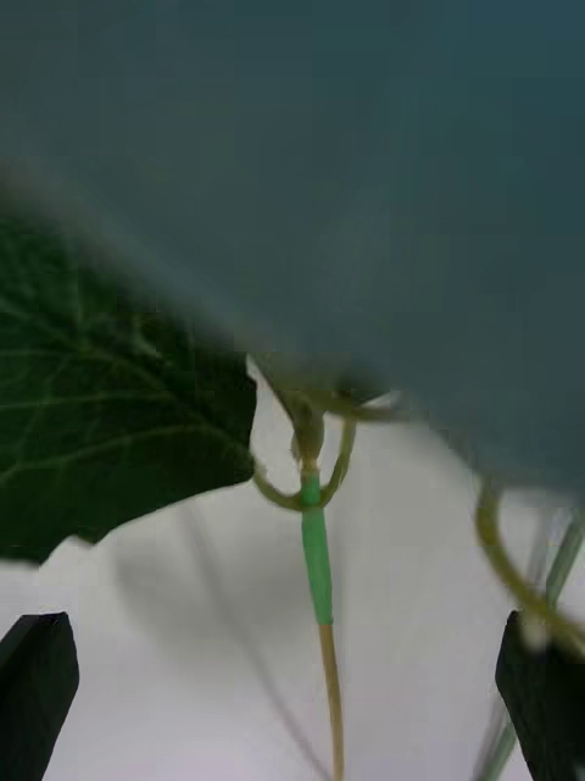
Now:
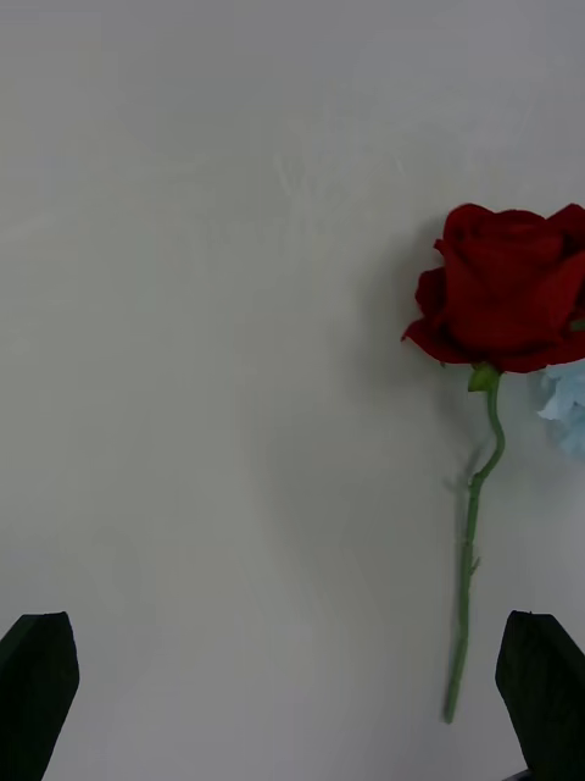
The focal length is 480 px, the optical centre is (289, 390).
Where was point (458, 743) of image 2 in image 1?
out of view
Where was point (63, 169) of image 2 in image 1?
out of view
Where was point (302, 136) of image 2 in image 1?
out of view
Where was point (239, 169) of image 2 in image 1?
out of view
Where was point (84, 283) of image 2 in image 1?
out of view
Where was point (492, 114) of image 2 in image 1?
out of view
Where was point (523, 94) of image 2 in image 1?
out of view
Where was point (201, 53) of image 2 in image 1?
out of view
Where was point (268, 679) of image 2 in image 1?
out of view
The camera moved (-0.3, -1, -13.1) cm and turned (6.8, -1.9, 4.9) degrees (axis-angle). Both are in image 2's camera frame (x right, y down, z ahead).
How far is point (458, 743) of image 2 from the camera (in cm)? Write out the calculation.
Same point in image 1: out of view, so can't triangulate
Estimated depth: about 31.8 cm
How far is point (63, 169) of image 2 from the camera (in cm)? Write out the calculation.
Same point in image 1: out of view, so can't triangulate
Estimated depth: about 21.2 cm
